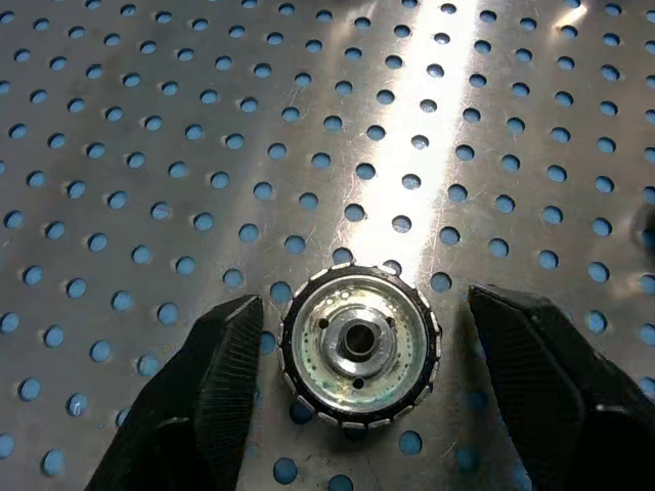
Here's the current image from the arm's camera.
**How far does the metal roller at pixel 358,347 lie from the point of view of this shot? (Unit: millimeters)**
94

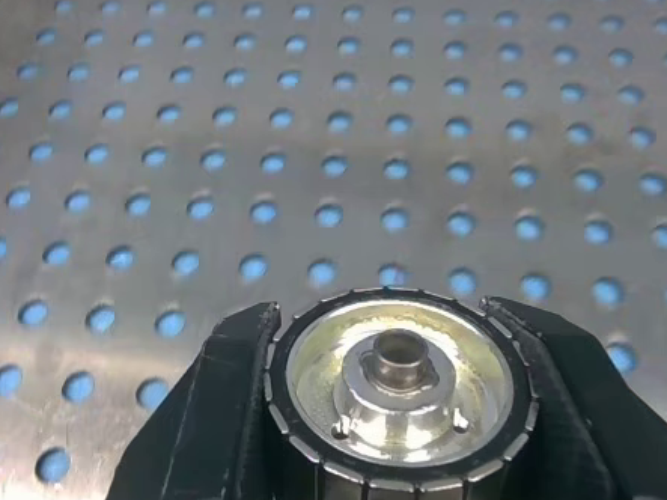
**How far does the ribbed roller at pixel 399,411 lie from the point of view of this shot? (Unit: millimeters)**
72

